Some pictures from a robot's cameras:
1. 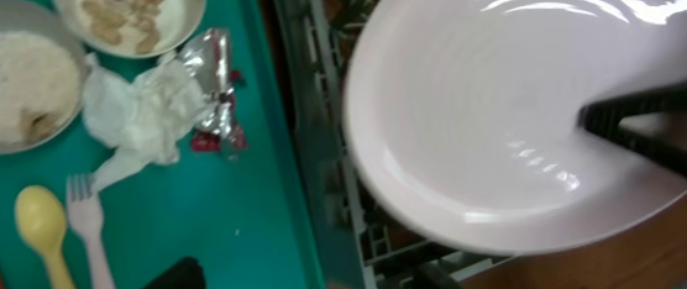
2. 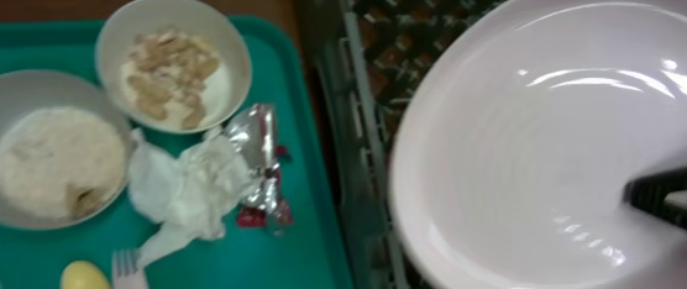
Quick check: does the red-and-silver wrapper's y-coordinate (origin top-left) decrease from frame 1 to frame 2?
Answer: No
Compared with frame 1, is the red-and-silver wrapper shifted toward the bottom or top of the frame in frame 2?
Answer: Bottom
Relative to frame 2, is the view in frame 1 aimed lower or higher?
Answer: Lower
